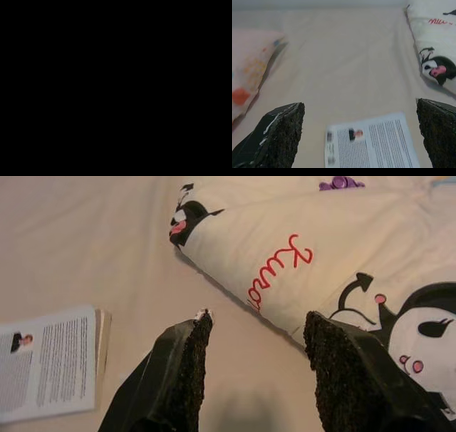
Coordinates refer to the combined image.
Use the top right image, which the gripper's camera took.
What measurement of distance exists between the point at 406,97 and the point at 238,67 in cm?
47.7

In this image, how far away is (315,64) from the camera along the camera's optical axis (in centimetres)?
66.5

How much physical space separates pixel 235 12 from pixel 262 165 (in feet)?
4.007

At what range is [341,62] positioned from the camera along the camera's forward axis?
653 mm

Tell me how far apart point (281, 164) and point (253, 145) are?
1.8 cm

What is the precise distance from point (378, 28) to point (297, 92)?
455mm

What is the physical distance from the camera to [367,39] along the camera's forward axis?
745 mm

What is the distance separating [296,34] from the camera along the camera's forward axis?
819 millimetres

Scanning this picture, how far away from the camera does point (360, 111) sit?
495mm

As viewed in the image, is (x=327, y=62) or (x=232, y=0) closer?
(x=327, y=62)

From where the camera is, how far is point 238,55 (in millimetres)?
531

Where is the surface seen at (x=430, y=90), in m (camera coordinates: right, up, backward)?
(0.239, -0.019, -0.509)

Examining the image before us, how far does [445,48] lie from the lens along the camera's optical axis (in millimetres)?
553

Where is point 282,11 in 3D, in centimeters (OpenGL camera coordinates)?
(-33.1, 38.4, -98.8)

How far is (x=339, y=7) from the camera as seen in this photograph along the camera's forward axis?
0.966 meters

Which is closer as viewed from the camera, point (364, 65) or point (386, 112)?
point (386, 112)

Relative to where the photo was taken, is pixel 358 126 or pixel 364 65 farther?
pixel 364 65
